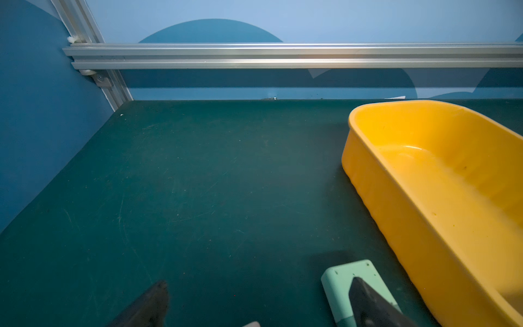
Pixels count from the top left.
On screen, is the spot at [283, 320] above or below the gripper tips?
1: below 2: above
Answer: 1
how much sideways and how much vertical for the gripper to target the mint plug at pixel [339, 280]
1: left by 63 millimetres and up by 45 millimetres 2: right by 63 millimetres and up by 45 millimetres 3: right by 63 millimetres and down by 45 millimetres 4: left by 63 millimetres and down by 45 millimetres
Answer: 3
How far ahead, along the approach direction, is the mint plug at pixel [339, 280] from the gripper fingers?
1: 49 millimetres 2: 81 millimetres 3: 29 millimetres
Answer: 3
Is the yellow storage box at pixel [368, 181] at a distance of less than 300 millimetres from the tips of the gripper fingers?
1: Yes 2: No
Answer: 1
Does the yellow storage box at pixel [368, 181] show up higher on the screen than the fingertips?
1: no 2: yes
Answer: 2
